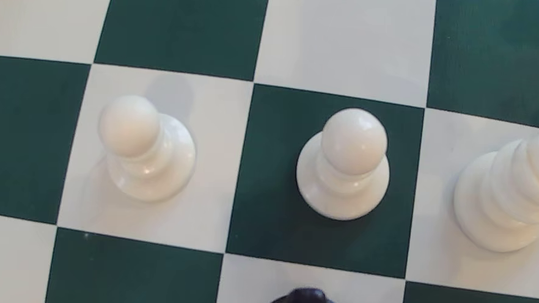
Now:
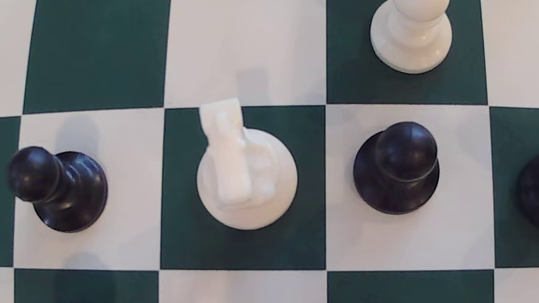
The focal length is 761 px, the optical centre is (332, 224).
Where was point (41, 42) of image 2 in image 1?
out of view
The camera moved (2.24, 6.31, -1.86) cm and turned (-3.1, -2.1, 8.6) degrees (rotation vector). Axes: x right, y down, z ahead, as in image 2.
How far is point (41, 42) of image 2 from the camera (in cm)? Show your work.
Same point in image 1: out of view, so can't triangulate
Estimated depth ≈ 16.9 cm
